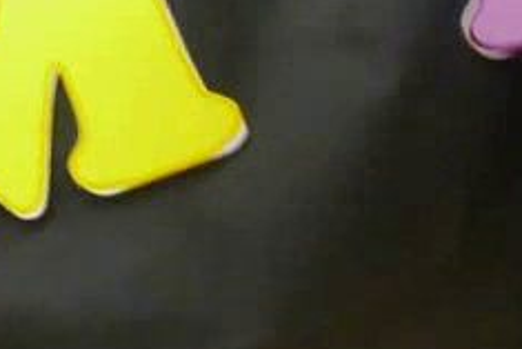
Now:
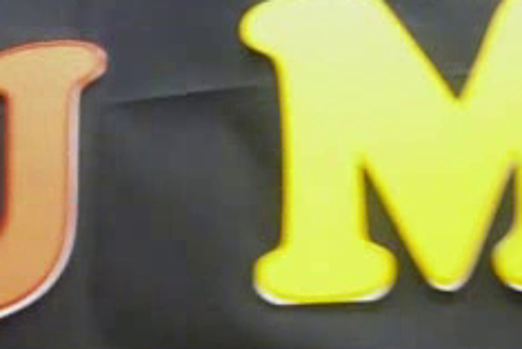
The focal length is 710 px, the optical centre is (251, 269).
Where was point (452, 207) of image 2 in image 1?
[9, 137]
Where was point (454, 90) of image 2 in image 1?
out of view
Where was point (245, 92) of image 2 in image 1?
out of view
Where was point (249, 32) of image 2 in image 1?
out of view
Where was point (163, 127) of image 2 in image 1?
out of view
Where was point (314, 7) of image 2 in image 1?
out of view
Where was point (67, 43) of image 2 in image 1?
out of view
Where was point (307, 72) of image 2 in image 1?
out of view
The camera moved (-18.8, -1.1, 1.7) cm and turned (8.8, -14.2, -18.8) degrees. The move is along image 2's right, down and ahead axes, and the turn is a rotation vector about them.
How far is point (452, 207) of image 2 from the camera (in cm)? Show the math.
In image 1: (9, 137)
Lens distortion: too large to triangulate
Estimated depth: about 56.8 cm
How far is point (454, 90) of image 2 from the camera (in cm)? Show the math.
In image 1: out of view, so can't triangulate
Estimated depth: about 57.5 cm
